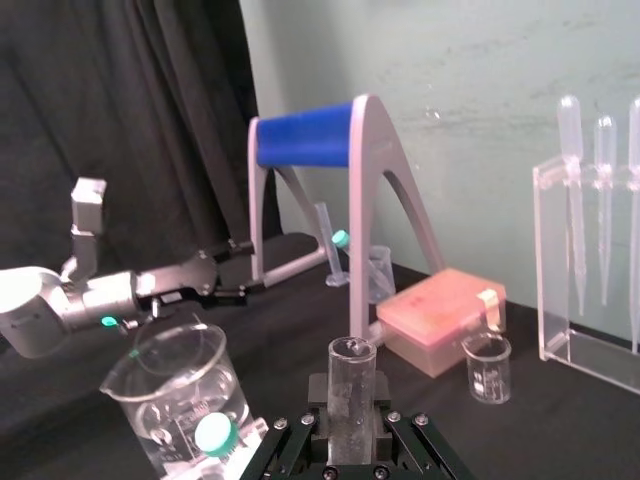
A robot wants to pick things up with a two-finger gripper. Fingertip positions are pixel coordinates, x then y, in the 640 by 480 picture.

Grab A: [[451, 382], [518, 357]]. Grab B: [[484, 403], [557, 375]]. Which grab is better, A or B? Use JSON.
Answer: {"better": "A", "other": "slips"}

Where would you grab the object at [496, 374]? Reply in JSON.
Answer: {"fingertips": [[454, 372], [524, 373]]}

